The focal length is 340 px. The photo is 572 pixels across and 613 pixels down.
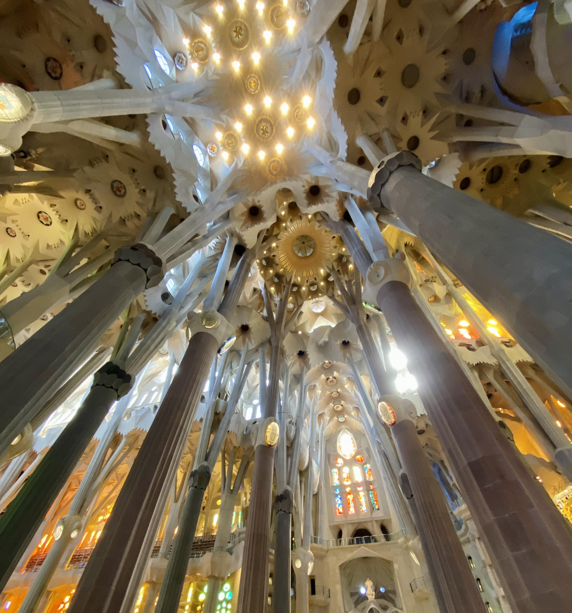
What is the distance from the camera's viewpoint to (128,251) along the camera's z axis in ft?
19.7

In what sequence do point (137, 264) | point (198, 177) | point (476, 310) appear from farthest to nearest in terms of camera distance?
point (476, 310)
point (198, 177)
point (137, 264)

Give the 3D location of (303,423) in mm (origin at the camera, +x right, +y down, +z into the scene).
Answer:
(777, 5254, 15328)

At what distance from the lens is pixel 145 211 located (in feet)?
29.5

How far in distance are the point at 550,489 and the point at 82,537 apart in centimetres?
2150

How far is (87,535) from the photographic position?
59.3 feet

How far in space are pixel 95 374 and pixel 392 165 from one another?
805 cm

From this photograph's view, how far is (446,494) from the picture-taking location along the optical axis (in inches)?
576

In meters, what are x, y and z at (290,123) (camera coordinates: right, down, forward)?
(0.13, -5.52, 10.31)

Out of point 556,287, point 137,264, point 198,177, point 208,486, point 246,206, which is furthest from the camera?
point 208,486

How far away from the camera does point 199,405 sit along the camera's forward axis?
14.9 metres

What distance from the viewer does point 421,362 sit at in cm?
527

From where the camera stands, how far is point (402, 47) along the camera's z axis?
22.9ft

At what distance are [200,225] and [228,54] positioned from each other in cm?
549

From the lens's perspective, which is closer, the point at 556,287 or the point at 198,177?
the point at 556,287

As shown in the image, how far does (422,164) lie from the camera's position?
19.0ft

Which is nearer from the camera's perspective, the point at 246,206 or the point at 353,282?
the point at 246,206

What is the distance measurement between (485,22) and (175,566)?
13776 millimetres

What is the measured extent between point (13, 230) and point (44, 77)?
443 centimetres

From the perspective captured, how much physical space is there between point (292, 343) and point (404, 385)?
5.63 metres

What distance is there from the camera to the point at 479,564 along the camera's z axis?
1194 centimetres

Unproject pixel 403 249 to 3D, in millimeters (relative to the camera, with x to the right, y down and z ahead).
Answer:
(4521, -2211, 13148)

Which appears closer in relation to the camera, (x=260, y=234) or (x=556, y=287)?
(x=556, y=287)
